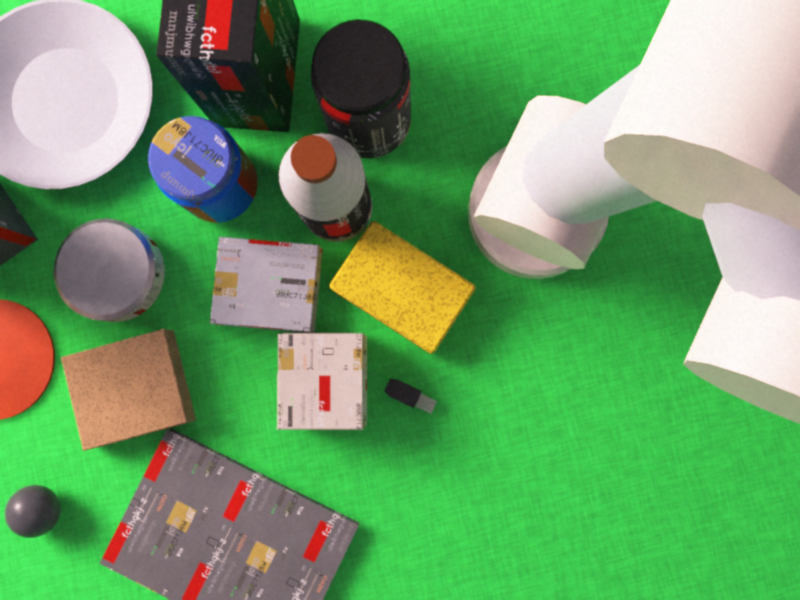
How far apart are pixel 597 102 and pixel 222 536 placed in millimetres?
466

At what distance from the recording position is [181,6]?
0.575 m

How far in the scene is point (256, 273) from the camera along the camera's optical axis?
702mm

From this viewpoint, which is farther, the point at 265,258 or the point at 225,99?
the point at 265,258

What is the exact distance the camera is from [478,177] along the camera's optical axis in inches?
27.62

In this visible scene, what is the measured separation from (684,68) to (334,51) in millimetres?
339

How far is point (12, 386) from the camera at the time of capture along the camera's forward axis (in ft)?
2.374

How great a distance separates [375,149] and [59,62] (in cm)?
29.5

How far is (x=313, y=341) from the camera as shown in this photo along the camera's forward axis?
667mm

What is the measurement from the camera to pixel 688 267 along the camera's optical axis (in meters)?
0.725

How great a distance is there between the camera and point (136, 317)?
73.0cm

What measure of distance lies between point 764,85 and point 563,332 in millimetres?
429

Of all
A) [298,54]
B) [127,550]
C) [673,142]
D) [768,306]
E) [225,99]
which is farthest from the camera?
[298,54]

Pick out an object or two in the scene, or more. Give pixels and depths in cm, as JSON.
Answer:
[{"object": "plug", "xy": [409, 395], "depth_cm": 70.7}, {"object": "jar", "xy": [363, 86], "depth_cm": 60.6}]

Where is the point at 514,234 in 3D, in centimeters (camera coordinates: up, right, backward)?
(4.7, 8.3, -61.0)

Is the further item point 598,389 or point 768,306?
point 598,389

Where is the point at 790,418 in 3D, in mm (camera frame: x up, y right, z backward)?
(-59, 194, -420)

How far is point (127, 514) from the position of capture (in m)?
0.704
